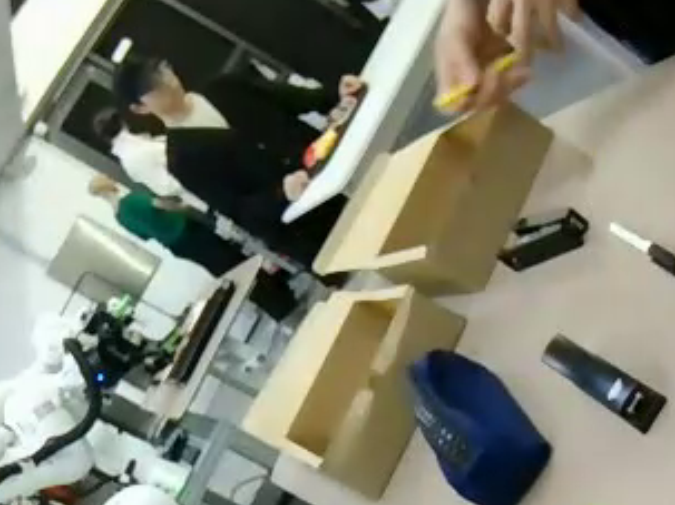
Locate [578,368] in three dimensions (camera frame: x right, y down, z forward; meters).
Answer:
(0.194, 0.089, 0.631)

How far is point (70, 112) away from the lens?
6.120 m

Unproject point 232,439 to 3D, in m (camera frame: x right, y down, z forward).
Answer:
(-0.346, 0.620, 2.644)

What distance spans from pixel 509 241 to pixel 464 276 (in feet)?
0.247

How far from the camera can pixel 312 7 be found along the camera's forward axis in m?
6.143

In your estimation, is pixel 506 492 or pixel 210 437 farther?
pixel 210 437

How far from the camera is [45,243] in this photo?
19.097 feet

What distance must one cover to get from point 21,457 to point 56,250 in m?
4.932

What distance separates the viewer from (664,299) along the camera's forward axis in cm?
64.0

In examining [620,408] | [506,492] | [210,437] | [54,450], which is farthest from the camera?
[210,437]

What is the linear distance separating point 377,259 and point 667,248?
49.4 centimetres

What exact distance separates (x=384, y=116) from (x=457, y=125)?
1151mm

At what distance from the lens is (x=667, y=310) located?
629 millimetres

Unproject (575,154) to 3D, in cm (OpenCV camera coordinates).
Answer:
(28.2, -11.9, 93.8)

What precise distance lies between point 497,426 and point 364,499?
12.20 inches

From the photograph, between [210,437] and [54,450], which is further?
[210,437]

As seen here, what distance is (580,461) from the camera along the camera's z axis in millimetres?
627

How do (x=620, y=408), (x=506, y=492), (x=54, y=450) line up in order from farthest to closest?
(x=54, y=450)
(x=506, y=492)
(x=620, y=408)

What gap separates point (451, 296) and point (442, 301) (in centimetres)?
2.0

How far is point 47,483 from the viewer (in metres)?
1.184

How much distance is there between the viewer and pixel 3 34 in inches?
170.95

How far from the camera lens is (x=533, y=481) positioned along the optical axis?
667mm
